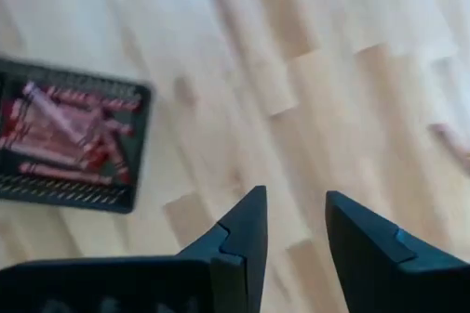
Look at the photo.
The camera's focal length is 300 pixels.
Hey, is the black tray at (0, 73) within 80 cm of your fingertips right now?
=> Yes
